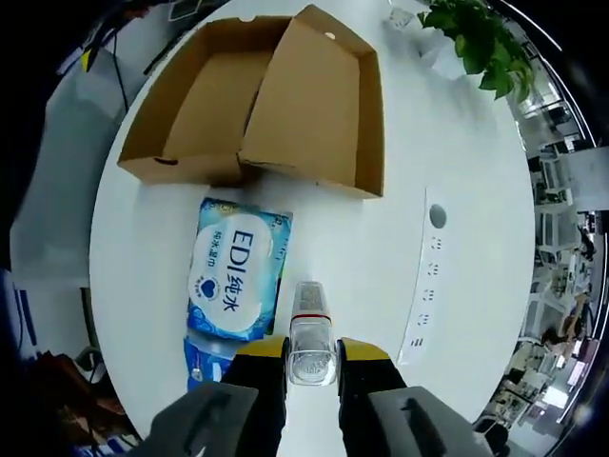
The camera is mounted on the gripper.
camera-to-point <258, 114> distance:
0.150 m
camera-to-point <450, 188> distance:
0.291 m
camera-to-point <251, 259> distance:
0.173 m
camera-to-point <349, 214> distance:
0.257 m
camera-to-point <241, 249> distance:
0.171 m
